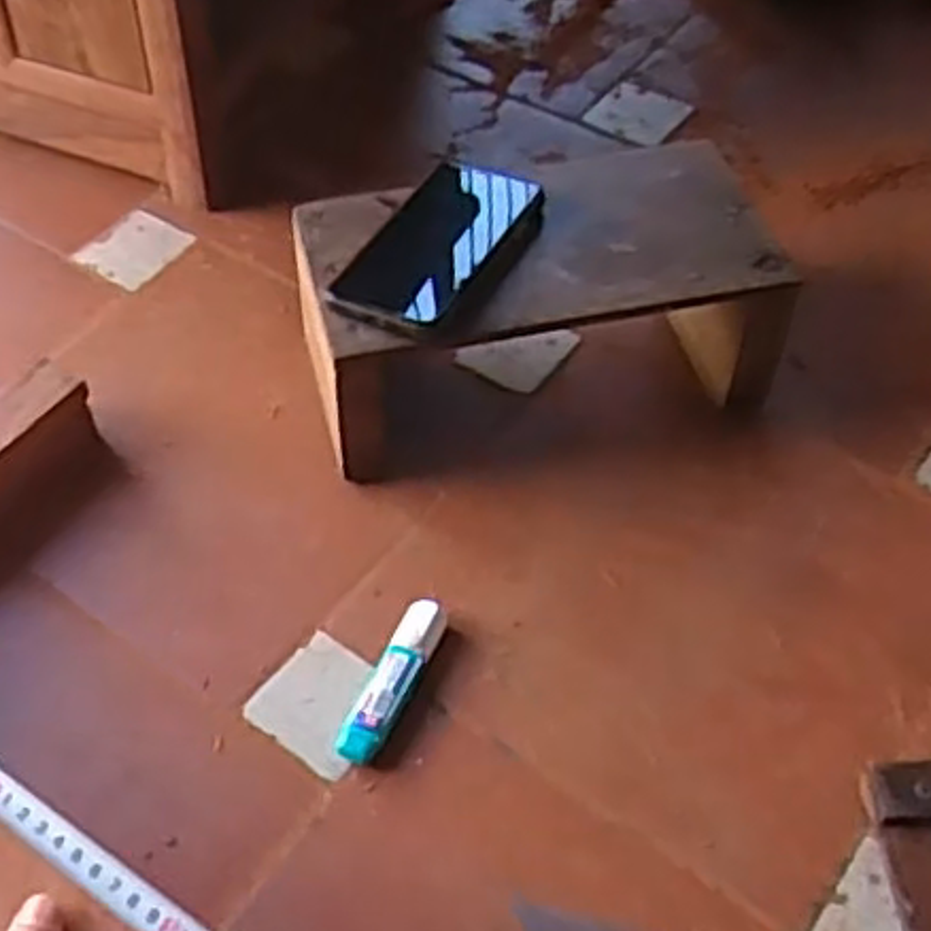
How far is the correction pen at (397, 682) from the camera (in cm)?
71.5
